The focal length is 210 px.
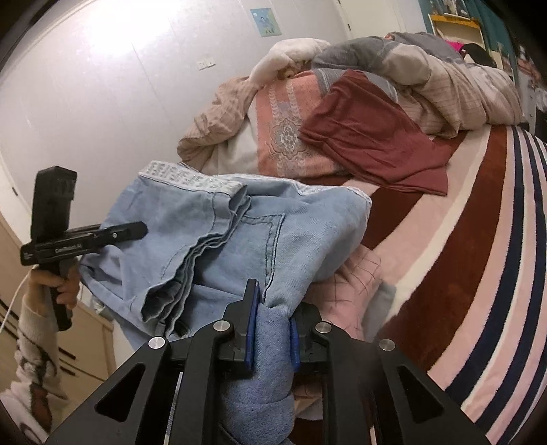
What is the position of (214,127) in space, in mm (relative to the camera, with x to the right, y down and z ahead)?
(-116, -226, 399)

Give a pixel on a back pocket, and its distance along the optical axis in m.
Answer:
[260,240], 0.132 m

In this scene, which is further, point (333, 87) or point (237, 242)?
point (333, 87)

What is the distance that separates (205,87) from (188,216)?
1.974m

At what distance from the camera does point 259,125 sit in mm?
418

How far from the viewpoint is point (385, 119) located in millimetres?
308

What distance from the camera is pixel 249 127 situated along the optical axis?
444mm

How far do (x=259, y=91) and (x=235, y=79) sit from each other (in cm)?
10.3

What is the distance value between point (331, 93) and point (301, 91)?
0.072 m

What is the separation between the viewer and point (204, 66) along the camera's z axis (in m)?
1.429

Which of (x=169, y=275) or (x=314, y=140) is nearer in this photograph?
(x=169, y=275)

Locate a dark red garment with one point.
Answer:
(373,137)

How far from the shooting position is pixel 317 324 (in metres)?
0.079

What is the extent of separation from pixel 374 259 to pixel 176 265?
0.162 meters

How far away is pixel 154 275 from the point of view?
0.140 meters

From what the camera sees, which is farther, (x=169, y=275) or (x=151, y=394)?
(x=169, y=275)

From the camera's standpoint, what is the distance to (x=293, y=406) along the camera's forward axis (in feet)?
0.235

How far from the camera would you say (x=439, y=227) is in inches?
9.13

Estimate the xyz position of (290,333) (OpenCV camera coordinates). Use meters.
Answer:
(0.009, 0.043, 0.082)
